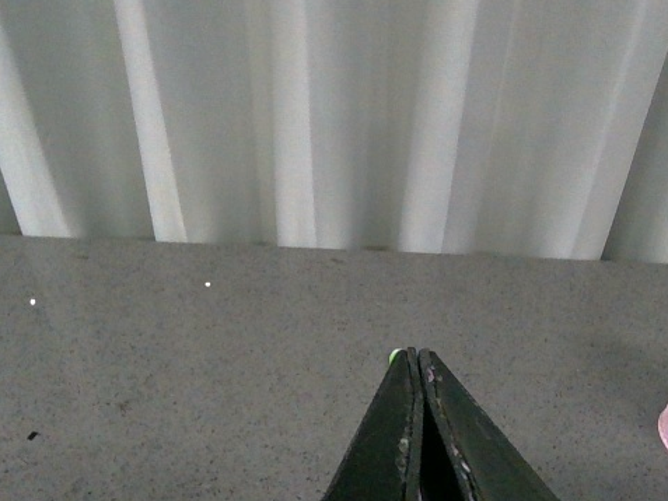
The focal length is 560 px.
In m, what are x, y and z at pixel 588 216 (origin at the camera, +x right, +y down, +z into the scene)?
(0.288, -0.039, 0.618)

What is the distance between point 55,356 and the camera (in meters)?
0.493

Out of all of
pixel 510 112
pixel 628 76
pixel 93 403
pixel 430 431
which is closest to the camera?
pixel 430 431

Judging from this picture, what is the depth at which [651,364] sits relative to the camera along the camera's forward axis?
49.6 cm

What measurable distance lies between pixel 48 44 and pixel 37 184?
15.5 cm

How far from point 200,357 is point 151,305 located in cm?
9.8

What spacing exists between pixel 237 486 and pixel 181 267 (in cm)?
29.3

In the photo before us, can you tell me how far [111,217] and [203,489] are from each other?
1.401 ft

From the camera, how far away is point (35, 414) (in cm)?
43.4

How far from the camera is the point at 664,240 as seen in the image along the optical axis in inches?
25.60

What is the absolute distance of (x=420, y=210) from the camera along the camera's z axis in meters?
0.627

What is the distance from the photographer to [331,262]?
63.3cm

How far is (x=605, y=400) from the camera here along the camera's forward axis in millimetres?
454

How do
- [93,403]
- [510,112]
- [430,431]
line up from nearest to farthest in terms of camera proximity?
1. [430,431]
2. [93,403]
3. [510,112]

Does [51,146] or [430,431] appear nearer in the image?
[430,431]

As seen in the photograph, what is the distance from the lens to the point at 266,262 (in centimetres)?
63.1

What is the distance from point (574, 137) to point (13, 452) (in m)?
0.581

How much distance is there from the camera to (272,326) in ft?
1.745

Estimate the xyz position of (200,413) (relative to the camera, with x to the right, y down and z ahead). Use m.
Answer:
(-0.103, 0.127, 0.437)

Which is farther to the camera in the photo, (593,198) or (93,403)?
(593,198)

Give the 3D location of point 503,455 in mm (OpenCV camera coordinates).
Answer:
(22, 27, 71)

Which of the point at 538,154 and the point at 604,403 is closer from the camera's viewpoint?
the point at 604,403

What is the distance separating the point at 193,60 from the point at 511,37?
0.318 meters
